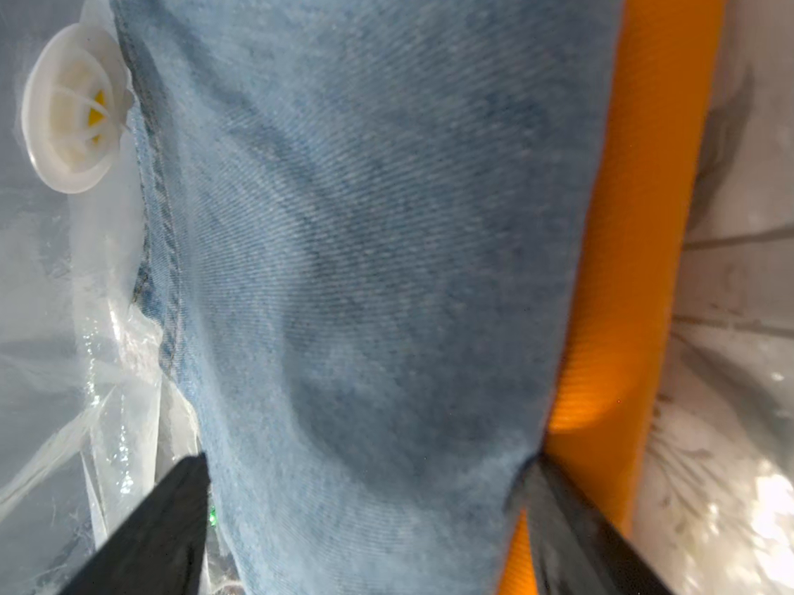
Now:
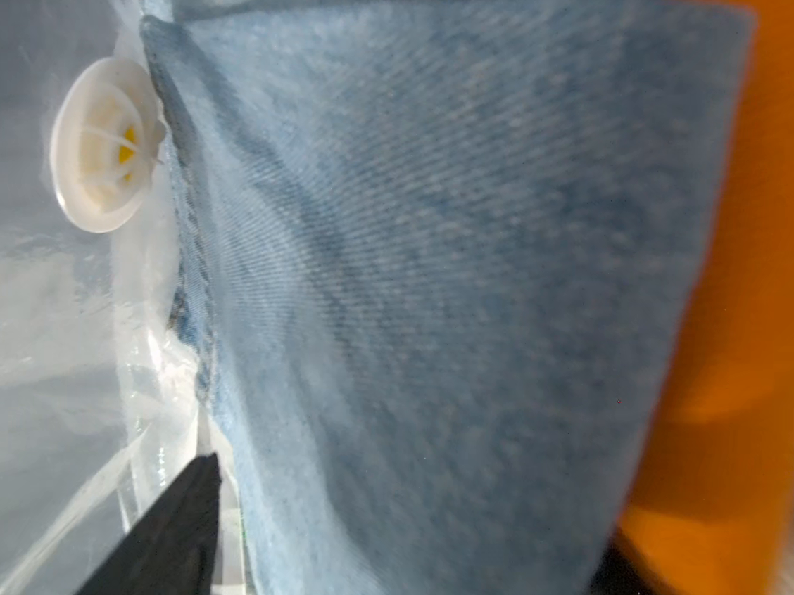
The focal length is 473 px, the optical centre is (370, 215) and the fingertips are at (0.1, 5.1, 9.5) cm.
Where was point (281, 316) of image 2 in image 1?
[251, 255]
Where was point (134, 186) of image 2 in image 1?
[102, 149]
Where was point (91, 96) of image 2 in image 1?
[63, 58]
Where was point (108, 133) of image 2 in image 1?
[79, 95]
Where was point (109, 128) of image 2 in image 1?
[80, 90]
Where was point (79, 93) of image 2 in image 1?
[52, 54]
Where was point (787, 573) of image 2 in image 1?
[667, 452]
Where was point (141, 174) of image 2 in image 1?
[110, 137]
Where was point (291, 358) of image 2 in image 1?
[260, 293]
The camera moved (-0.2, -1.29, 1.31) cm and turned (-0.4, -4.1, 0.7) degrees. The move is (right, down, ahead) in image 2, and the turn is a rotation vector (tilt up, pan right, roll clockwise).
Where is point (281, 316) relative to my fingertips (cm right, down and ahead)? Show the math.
In image 1: (251, 255)
Lens distortion: small
Corrected for the turn = (251, 255) rotated by (0.4, 4.1, -0.7) degrees = (287, 252)
Shift in y = 252 − 316 = -64 px
Pixels from centre = 252 − 215 = 37 px
Depth = (focal length × move down − pixels from centre × move ahead) / shift = (473 × (-1.29) − 37 × 1.31) / (-64) = (-610.17 − 48.47) / (-64) = -658.64 / (-64) = 10.3 cm
Right of the camera = (x − centre x) × depth / focal length = (281 − 370) × 10.3 / 473 = -1.9 cm
Down from the camera = (y − centre y) × depth / focal length = (316 − 215) × 10.3 / 473 = 2.2 cm
Offset = (right, down, depth) − fingertips = (-1.9, 2.2, 10.3) − (0.1, 5.1, 9.5) = (-2.0, -2.9, 0.8) cm
If I closed now, would that point be between the fingertips? no
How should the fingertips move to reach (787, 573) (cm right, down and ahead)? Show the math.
In image 1: (667, 452)
Lens distortion: small
Corrected for the turn = (667, 452) rotated by (0.4, 4.1, -0.7) degrees = (718, 456)
Shift in y = 456 − 573 = -117 px
Pixels from centre = 456 − 215 = 241 px
Depth = (focal length × move down − pixels from centre × move ahead) / shift = (473 × (-1.29) − 241 × 1.31) / (-117) = (-610.17 − 315.71) / (-117) = -925.88 / (-117) = 7.9 cm
Right of the camera ≈ 7.0 cm
Down from the camera ≈ 5.6 cm
Offset = (right, down, depth) − fingertips = (7.0, 5.6, 7.9) − (0.1, 5.1, 9.5) = (6.9, 0.5, -1.6) cm
If I closed now, would that point be between the fingertips? no
